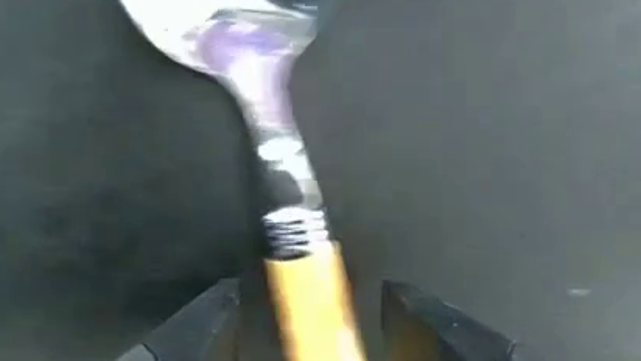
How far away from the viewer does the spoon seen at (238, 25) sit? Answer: The depth is 0.099 metres.
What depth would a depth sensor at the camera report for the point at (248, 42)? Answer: Somewhere near 0.100 metres.
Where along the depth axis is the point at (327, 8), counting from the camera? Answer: 0.105 metres.
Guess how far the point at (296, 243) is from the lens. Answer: Somewhere near 0.105 metres.
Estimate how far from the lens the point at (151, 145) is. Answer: I'd say 0.097 metres.
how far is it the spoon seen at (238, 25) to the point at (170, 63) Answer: ~0.015 metres
